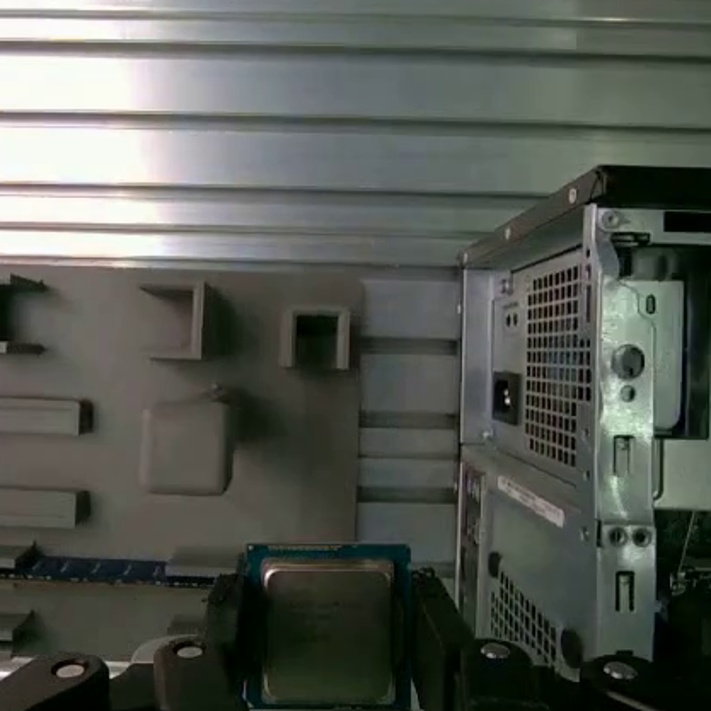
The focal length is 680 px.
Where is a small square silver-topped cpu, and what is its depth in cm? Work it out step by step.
Position in the image: (329, 643)
Edge pixels: (266, 631), (393, 631)
Size in the image = 393 − 266 = 127 px
Physical size ≈ 2.8 cm
Depth = focal length × physical size / size in the image = 680 × 2.8 / 127 = 15.0 cm
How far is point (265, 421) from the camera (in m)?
0.36
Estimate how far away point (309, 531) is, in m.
0.35
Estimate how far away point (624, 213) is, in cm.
19.6
